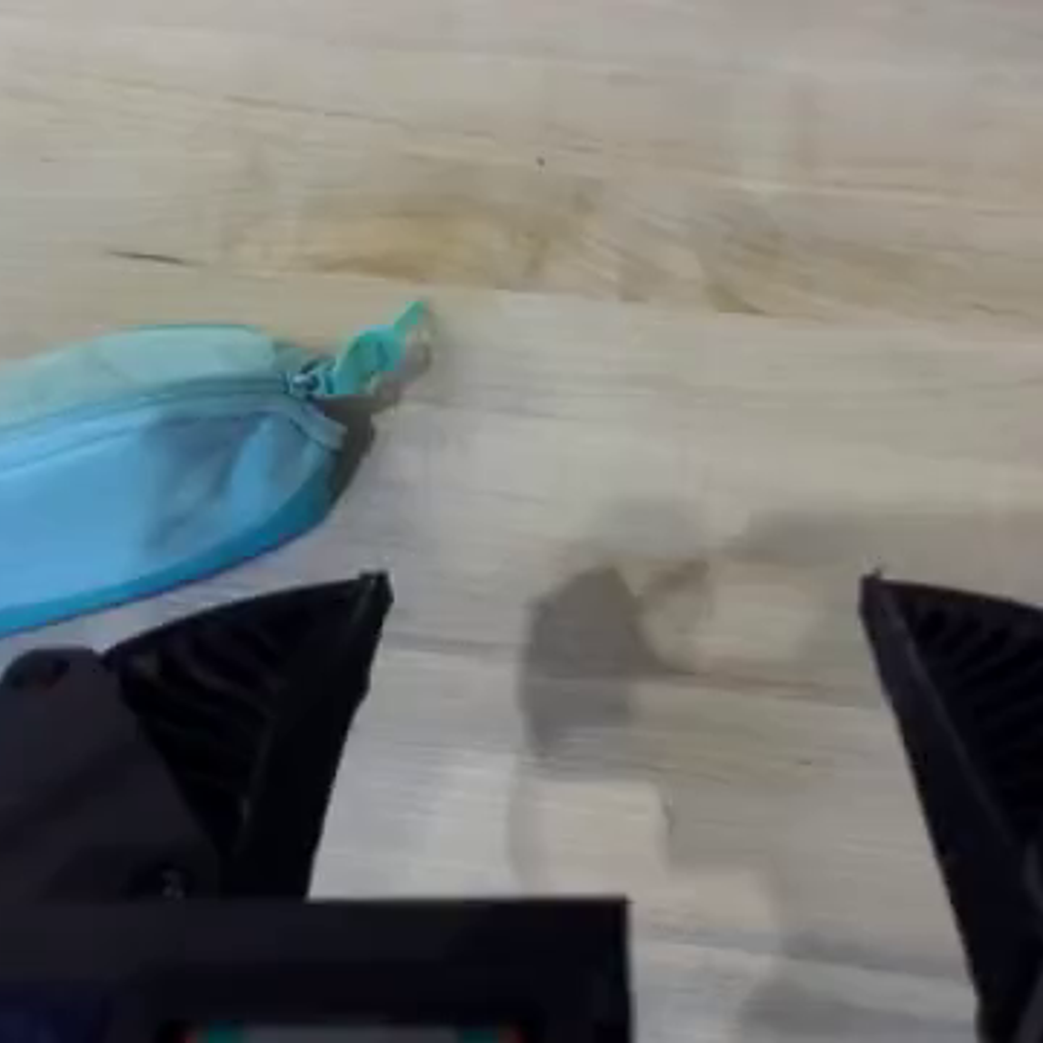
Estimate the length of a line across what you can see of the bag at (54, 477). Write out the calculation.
Real size ≈ 8.8 cm
Endpoints: (22, 362), (91, 610)
Apparent size = sqrt((91 - 22)^2 + (610 - 362)^2) = 257 px
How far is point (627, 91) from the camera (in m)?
0.398
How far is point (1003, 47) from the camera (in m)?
0.391
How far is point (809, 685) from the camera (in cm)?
37.4
